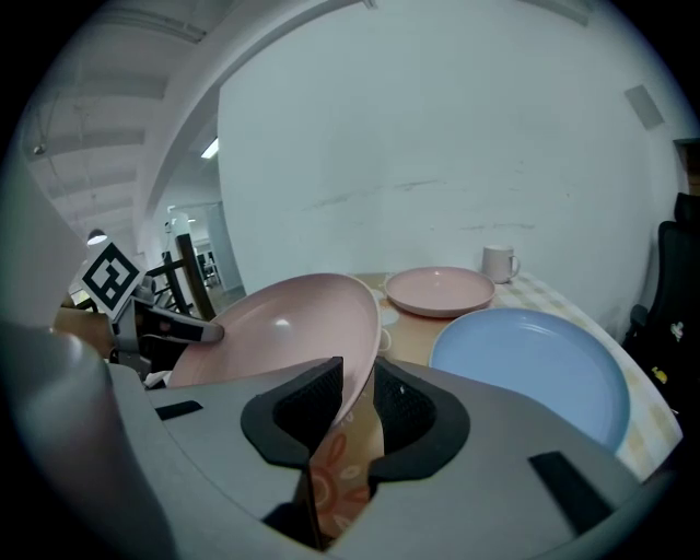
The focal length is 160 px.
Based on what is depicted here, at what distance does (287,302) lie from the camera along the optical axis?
21.5 cm

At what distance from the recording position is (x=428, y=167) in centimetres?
43.3

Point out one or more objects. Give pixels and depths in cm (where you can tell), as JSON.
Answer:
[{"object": "smaller pink plate", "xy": [440, 290], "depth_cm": 38.1}, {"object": "blue plate", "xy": [531, 368]}]

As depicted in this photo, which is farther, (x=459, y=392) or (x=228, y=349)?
(x=228, y=349)

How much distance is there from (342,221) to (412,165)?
0.990ft

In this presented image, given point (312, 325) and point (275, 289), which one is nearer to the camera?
point (312, 325)

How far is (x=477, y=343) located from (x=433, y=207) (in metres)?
0.425

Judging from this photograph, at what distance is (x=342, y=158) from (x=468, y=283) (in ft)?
1.834

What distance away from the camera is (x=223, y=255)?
140.94 inches

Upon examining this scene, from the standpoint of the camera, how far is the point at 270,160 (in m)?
0.589

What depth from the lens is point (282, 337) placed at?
18.9cm

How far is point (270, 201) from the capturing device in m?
0.657

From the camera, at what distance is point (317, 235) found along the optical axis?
0.635 metres

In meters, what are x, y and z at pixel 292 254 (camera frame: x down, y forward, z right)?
(-0.107, 0.706, -0.286)

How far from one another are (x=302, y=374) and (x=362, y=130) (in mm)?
664

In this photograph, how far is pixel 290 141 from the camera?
1.751ft

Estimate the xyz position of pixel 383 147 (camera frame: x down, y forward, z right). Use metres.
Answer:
(-0.426, 0.452, 0.086)

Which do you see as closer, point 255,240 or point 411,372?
point 411,372
